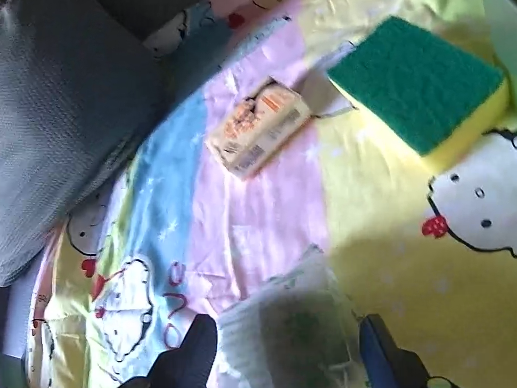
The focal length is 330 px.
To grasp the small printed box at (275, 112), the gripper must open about 7.1 centimetres.
